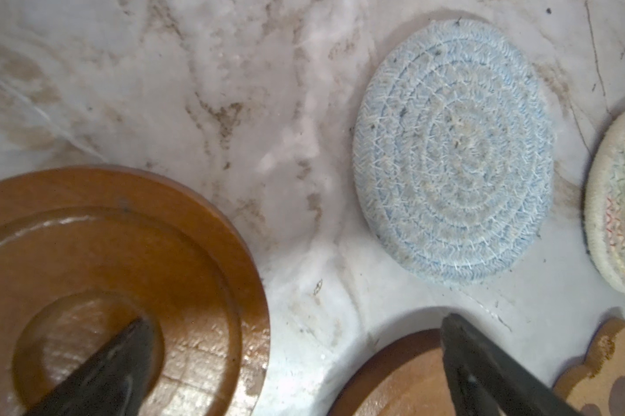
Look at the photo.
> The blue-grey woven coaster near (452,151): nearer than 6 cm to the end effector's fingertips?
No.
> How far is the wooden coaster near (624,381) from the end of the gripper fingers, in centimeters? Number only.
20.7
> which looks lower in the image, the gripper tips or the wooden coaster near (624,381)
The wooden coaster near (624,381).
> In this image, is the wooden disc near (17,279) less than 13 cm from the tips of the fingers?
Yes.
